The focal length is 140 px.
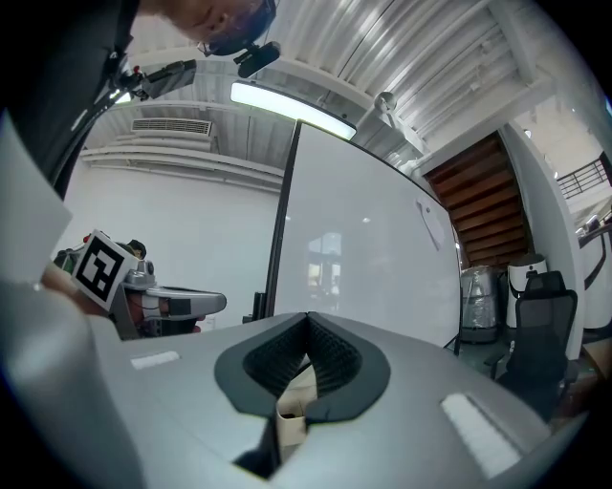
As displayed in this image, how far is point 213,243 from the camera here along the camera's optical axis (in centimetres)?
179.7

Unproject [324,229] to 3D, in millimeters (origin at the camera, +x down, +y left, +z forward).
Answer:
(-29, -42, 354)

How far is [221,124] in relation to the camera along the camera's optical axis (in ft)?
4.561

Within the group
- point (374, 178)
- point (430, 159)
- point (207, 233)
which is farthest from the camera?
point (207, 233)

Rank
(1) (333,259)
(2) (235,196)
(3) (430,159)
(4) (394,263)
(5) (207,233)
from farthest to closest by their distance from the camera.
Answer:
1. (2) (235,196)
2. (5) (207,233)
3. (3) (430,159)
4. (4) (394,263)
5. (1) (333,259)

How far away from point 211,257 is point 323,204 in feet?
6.405

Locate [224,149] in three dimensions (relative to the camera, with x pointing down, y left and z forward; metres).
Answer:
(-1.403, 1.274, 1.795)

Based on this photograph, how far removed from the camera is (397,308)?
1.290 feet

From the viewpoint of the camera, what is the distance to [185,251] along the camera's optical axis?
1.612 metres

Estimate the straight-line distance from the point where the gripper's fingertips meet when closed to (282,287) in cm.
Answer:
18.5

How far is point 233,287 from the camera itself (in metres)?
1.774

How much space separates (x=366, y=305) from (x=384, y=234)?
0.774 ft

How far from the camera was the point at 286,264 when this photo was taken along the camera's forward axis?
0.973 ft

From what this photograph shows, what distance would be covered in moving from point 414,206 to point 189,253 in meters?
2.377

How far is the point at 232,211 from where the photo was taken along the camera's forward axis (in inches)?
78.69

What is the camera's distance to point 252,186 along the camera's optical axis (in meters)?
2.101

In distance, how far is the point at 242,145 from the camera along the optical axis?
1.760 metres

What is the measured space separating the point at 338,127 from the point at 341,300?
4.861 feet

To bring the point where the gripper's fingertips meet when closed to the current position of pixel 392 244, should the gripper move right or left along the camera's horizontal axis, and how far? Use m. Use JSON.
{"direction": "right", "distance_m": 0.295}

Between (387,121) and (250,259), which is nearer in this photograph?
(387,121)

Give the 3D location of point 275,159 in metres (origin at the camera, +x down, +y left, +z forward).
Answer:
(-1.271, 0.492, 2.017)

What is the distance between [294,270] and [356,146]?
1.831 ft

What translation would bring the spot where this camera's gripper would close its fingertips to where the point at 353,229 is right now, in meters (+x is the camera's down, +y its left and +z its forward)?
(-0.085, -0.135, 0.285)

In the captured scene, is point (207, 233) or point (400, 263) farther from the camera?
point (207, 233)

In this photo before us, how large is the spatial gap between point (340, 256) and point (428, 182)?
2396mm

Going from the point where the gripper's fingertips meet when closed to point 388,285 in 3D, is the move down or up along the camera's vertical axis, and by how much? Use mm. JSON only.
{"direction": "down", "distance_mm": 82}

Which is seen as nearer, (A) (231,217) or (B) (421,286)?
(B) (421,286)
